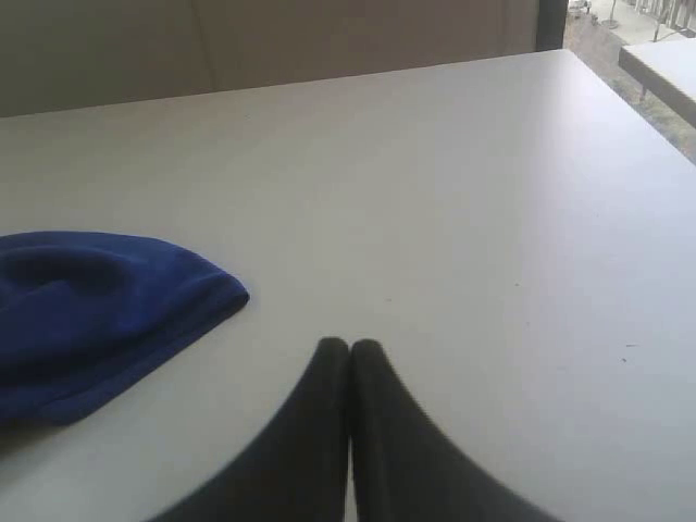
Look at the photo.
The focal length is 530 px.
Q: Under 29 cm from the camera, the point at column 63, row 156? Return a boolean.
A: False
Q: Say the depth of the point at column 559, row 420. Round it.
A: I'd estimate 28 cm.
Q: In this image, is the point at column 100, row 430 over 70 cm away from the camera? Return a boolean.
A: False
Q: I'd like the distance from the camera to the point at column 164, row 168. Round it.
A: Somewhere near 55 cm.
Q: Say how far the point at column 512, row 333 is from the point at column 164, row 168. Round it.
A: It comes to 38 cm.
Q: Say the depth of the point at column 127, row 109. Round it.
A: Roughly 69 cm from the viewpoint.
